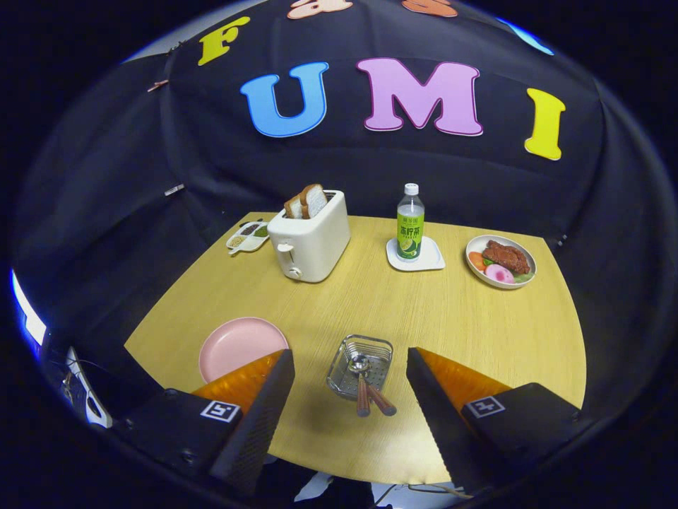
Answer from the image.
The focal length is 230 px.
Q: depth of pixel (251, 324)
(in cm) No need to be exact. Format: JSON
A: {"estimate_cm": 45}
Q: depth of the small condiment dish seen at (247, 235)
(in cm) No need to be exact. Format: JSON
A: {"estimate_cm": 78}
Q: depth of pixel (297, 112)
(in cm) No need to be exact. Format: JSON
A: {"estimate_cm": 59}
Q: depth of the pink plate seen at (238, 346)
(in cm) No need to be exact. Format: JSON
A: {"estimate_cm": 41}
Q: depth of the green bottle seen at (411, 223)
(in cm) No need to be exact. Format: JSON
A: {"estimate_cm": 48}
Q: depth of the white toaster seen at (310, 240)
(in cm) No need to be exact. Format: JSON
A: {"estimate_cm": 47}
